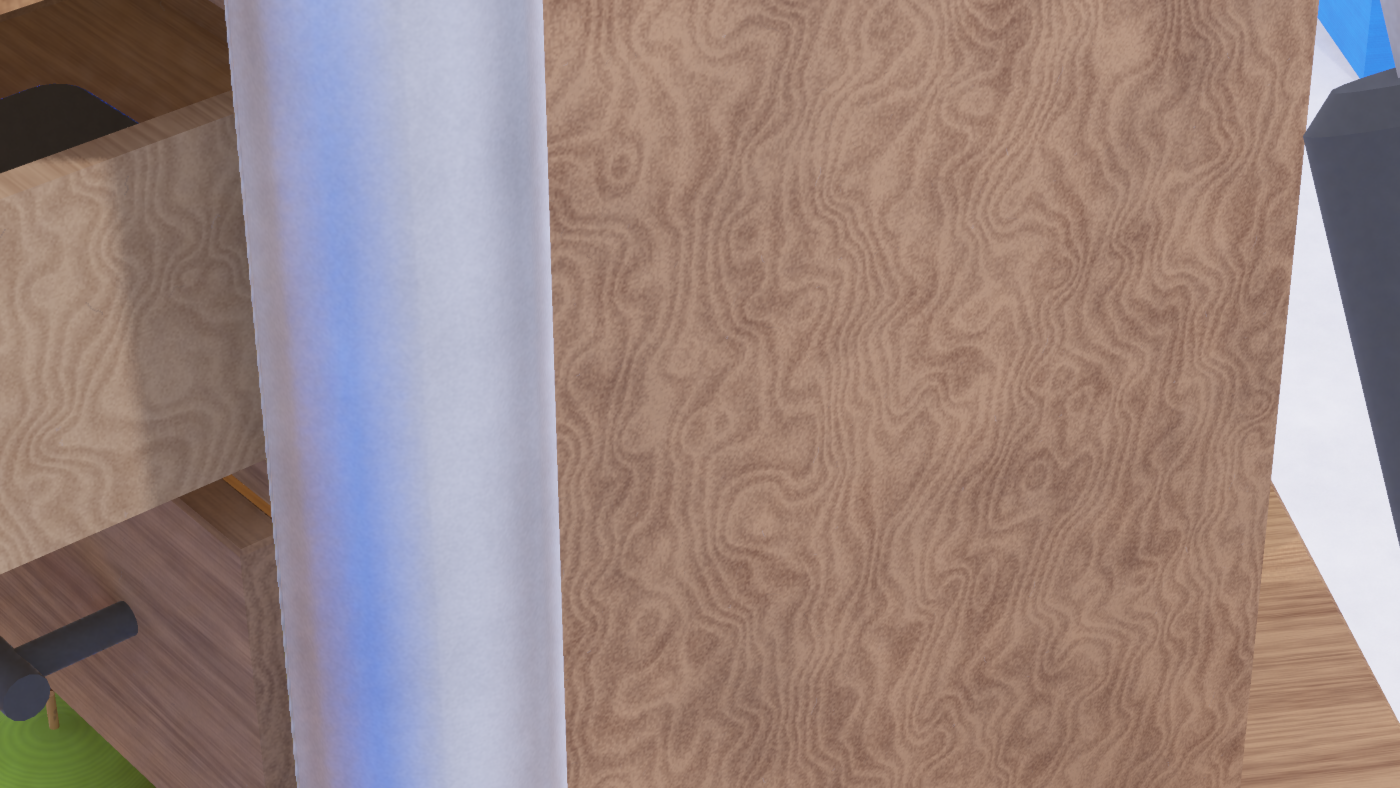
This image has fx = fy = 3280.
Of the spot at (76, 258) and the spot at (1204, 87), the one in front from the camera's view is the spot at (76, 258).
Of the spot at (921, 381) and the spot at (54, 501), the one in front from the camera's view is the spot at (54, 501).
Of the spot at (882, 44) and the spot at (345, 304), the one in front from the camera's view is the spot at (345, 304).
